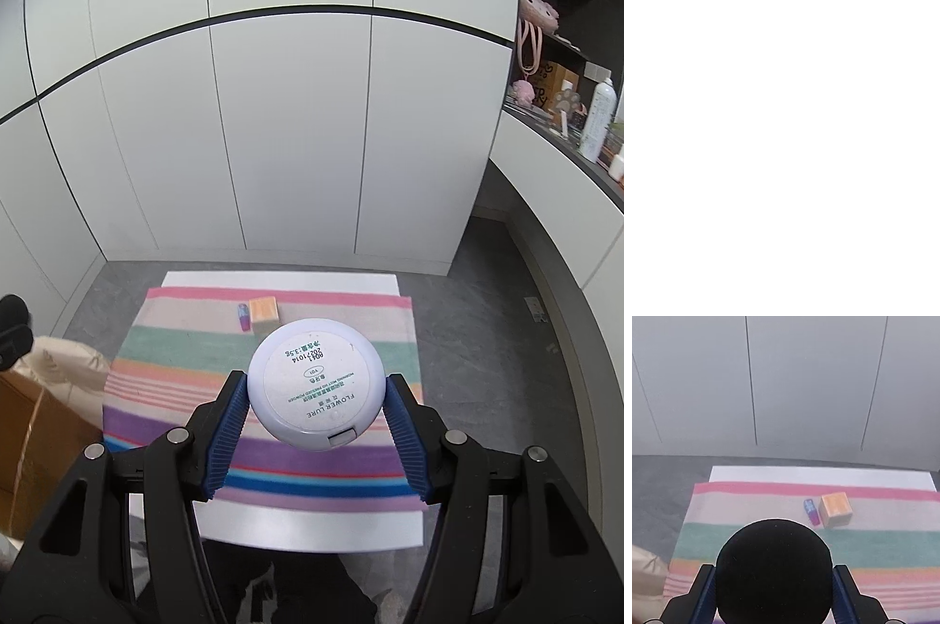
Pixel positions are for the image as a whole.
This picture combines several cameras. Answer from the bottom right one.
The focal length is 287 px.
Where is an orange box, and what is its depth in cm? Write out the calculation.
Location: (835, 508)
Edge pixels: (832, 493), (838, 526)
Size in the image = sqrt((838 - 832)^2 + (526 - 493)^2) = 34 px
Real size: about 6.5 cm
Distance = focal length * real size / size in the image = 287 * 6.5 / 34 = 54.9 cm
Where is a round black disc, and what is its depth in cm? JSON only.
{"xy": [773, 580], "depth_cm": 11.1}
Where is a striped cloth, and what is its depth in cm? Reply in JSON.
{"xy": [890, 554], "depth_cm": 52.1}
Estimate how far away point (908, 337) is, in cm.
78.5
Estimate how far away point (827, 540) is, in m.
0.55
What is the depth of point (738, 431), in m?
1.23
